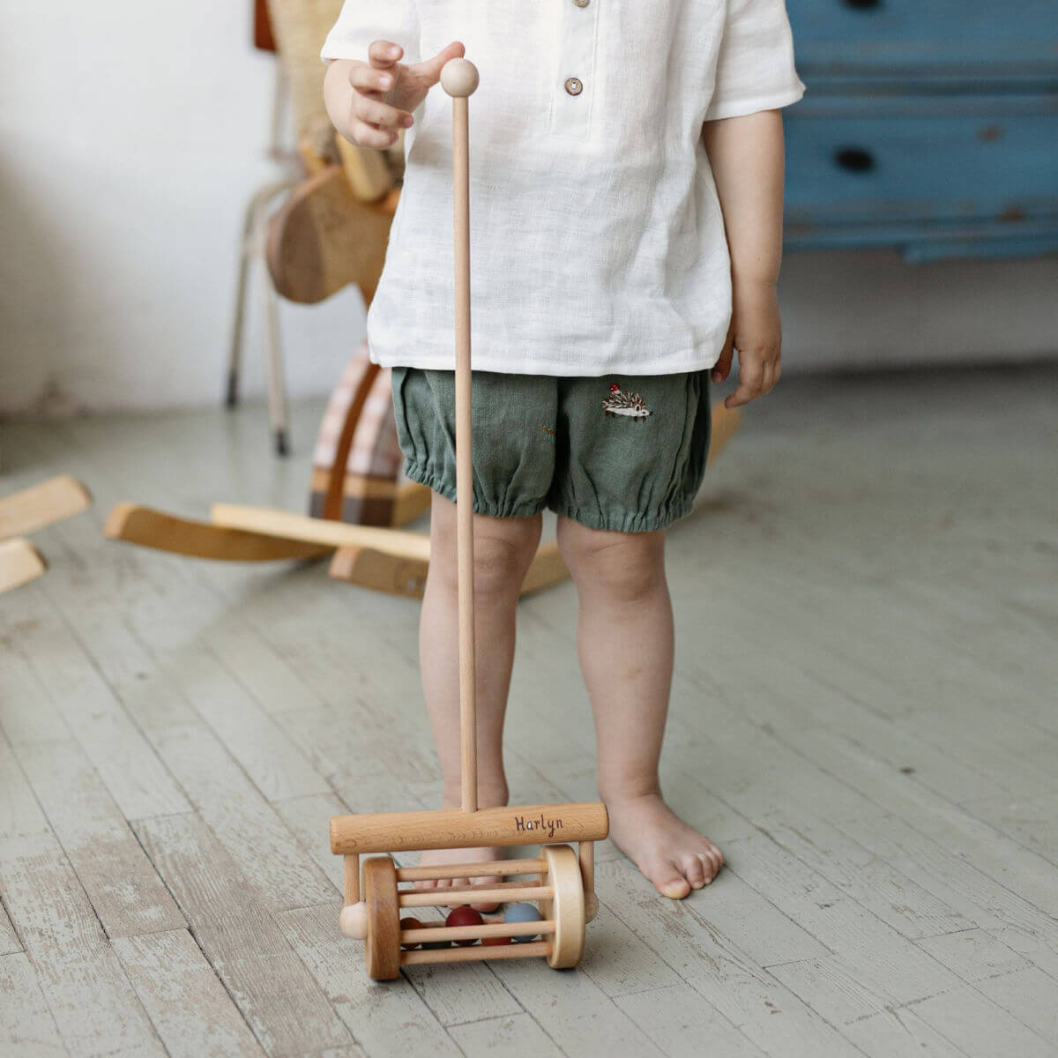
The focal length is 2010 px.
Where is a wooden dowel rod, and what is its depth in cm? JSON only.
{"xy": [462, 445], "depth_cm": 122.5}
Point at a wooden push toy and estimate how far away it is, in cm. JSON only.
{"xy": [470, 827], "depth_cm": 121.6}
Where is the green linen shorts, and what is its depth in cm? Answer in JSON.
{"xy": [562, 443], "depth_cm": 134.4}
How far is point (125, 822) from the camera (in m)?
1.443
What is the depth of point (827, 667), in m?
1.737
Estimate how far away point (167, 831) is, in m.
1.430
